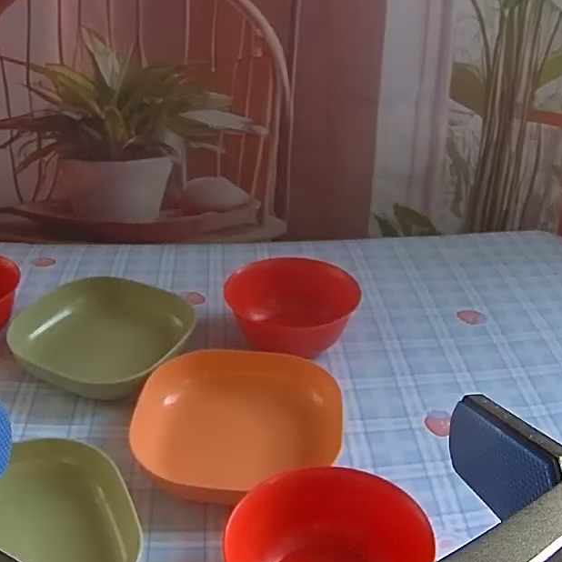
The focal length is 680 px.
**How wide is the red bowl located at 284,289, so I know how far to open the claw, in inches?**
approximately 4.4 in

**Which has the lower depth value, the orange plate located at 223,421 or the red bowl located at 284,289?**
the orange plate

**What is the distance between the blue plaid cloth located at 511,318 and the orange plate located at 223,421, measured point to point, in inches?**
approximately 12.0 in

